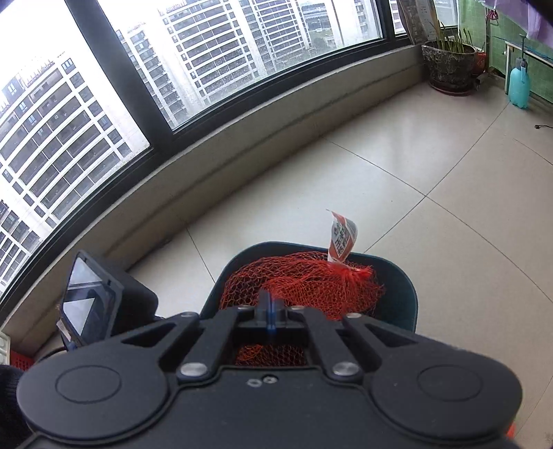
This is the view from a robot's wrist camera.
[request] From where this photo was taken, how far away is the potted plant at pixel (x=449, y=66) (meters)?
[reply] ~0.779 meters
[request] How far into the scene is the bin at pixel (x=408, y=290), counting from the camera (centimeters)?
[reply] ~22.8 centimeters
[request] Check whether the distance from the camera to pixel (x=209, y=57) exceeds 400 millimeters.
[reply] yes
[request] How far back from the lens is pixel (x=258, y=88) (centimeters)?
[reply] ~73.0 centimeters
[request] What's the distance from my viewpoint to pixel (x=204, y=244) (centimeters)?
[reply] ~71.9 centimeters
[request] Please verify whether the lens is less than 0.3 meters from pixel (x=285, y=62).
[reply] no
